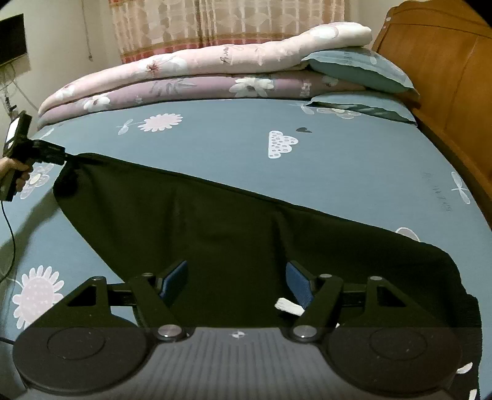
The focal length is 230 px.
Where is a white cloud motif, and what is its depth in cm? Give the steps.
Position in the image: (279, 143)
Endpoints: (268, 144), (293, 144)
Apparent size = 293 − 268 = 25 px
Actual size ≈ 5.7 cm
Depth = focal length × actual size ÷ apparent size = 230 × 5.7 ÷ 25 = 52.4 cm
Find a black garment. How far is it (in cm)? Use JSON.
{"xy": [144, 218], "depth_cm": 34.6}
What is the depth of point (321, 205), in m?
0.355
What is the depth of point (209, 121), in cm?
62.1
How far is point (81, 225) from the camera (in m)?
0.348
